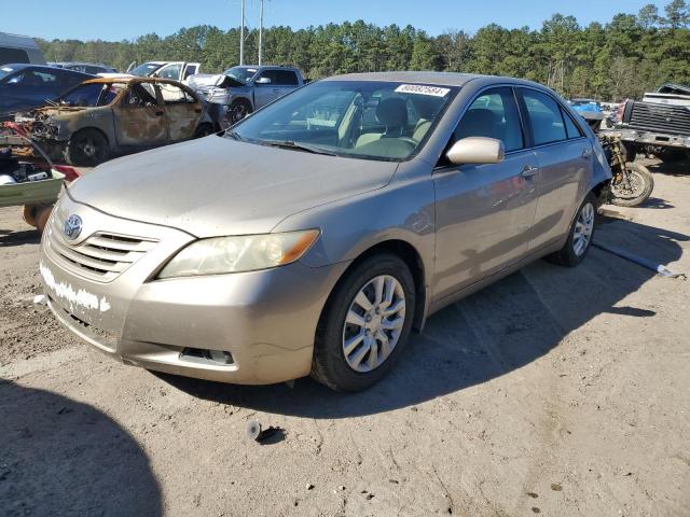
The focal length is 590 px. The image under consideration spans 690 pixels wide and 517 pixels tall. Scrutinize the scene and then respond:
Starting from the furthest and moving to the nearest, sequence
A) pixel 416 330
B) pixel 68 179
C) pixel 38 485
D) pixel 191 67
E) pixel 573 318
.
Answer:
pixel 191 67 → pixel 68 179 → pixel 573 318 → pixel 416 330 → pixel 38 485

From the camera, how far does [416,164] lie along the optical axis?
10.7 feet

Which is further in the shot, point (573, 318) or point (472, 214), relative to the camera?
point (573, 318)

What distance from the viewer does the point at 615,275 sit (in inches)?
217

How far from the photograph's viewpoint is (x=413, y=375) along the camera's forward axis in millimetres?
3359

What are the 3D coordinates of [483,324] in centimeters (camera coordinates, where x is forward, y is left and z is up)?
(412, -97, -47)

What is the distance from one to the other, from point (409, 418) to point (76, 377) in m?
1.77

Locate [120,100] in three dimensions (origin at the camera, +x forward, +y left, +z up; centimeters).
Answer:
(1019, 391, 275)

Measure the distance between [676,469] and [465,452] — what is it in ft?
3.22

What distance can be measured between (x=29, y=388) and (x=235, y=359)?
123cm

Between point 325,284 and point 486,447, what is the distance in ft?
3.60

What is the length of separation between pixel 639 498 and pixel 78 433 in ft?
8.19

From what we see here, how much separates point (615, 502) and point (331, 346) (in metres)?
1.39

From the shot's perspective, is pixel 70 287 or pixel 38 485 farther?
pixel 70 287

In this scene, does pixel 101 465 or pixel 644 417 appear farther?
pixel 644 417

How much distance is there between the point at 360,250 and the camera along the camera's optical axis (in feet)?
9.19

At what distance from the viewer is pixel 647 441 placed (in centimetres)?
293

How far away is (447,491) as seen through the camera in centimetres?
246

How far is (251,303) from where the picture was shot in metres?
2.45

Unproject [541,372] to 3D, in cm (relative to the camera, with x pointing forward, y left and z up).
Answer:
(355, -119, -69)

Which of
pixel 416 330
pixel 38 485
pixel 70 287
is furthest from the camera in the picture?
pixel 416 330

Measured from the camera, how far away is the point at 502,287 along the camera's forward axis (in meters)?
4.90

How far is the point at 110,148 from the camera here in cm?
1011
